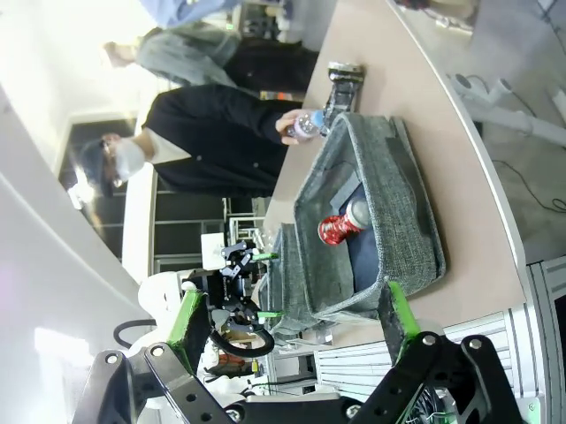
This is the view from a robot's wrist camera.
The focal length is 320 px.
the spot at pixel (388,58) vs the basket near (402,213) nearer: The basket near (402,213).
